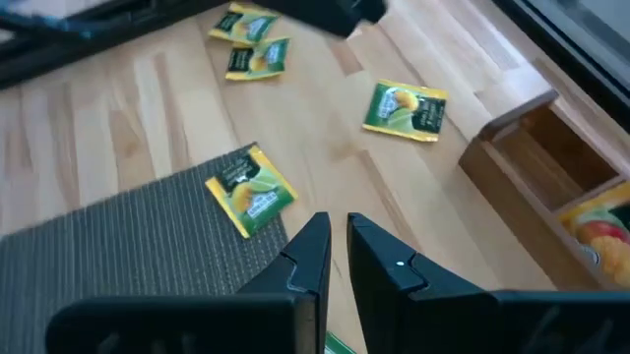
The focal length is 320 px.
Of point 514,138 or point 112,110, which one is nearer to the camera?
point 514,138

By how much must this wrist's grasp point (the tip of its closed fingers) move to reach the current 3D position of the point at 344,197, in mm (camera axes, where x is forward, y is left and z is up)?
(203, -20, -4)

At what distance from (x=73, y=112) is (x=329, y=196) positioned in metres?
0.348

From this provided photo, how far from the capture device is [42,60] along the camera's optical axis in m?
0.426

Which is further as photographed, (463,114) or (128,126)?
(128,126)

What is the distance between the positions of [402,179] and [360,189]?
0.041 m

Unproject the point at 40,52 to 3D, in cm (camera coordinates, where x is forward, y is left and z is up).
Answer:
(42.9, 36.8, 16.4)

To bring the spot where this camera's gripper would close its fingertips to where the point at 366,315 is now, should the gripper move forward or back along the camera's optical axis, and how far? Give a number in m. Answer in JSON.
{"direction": "back", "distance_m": 0.024}

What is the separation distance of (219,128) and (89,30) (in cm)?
24.4

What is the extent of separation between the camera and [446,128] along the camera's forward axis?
12.93 inches

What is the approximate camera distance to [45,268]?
0.320 metres

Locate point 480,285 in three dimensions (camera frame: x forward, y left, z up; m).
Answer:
(0.265, -0.140, -0.093)

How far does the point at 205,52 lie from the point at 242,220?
0.241m

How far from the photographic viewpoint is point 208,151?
1.159 ft

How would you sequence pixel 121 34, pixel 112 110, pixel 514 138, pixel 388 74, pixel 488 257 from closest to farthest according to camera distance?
pixel 488 257 < pixel 514 138 < pixel 388 74 < pixel 112 110 < pixel 121 34

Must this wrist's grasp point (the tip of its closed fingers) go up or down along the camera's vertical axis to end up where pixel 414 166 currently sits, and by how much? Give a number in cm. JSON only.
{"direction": "up", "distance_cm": 2.6}

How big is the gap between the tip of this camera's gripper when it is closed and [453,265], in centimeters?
20.8

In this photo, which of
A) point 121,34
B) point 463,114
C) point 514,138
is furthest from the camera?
point 121,34

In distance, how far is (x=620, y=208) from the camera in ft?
0.726

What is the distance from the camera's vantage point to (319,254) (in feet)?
0.243

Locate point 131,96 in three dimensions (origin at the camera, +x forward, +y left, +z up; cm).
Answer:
(40.2, 22.9, 9.7)

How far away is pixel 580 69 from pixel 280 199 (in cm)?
33.2

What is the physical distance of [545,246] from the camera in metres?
0.248

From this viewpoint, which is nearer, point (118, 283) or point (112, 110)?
point (118, 283)

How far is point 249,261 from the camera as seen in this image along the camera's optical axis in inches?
11.72

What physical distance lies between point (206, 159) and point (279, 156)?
0.081m

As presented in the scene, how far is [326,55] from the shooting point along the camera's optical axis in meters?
0.389
